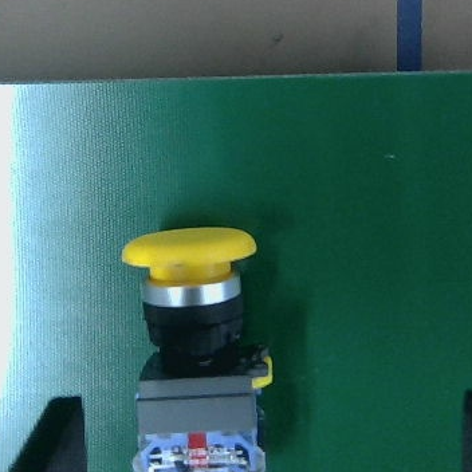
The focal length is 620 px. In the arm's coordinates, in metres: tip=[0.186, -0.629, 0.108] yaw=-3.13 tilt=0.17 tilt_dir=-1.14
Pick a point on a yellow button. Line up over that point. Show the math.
Yellow button: at (184, 256)
Going straight down, the gripper lands at: (270, 378)
Offset right in the picture ≈ -0.025 m
Offset up in the picture ≈ 0.038 m
Picture right, in the arm's axes = (cos(yaw), sin(yaw)) = (cos(-3.13), sin(-3.13)) = (-1.000, -0.012)
Picture up, in the arm's axes = (-sin(yaw), cos(yaw)) = (0.012, -1.000)
Move = offset right * picture right + offset up * picture up = -0.025 * (-1.000, -0.012) + 0.038 * (0.012, -1.000) = (0.025, -0.038) m
Goal = tip + move = (0.186, -0.629) + (0.025, -0.038) = (0.211, -0.667) m
Length of the move = sqrt(0.025^2 + (-0.038)^2) = 0.045 m
Lined up to begin with (within 0.02 m)? 0.045 >= 0.02, so no
